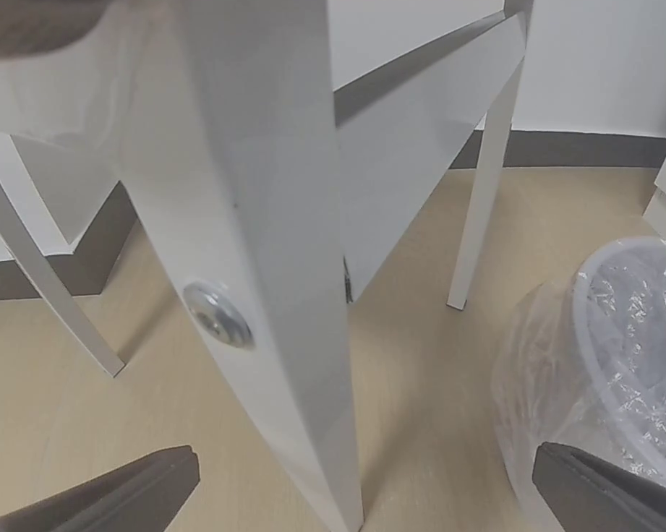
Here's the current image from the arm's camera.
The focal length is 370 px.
<question>What is the distance between the camera and the spot at (476, 385)? No need to be exact.</question>
<answer>0.43 m</answer>
<question>Next: the spot at (268, 220) or the spot at (635, 56), which is closer to the camera?</question>
<answer>The spot at (268, 220)</answer>
<question>what depth is the spot at (434, 308) at
No need to be exact.</question>
<answer>0.52 m</answer>
<question>How far away does the spot at (440, 506) sit from the point where this was shot? No need to be exact.</question>
<answer>0.33 m</answer>
<question>Is the spot at (643, 397) further away from the camera than the spot at (150, 520)? Yes or no?</question>
<answer>Yes</answer>
<question>need distance the spot at (476, 385) to the spot at (440, 506)
No need to be exact.</question>
<answer>0.16 m</answer>
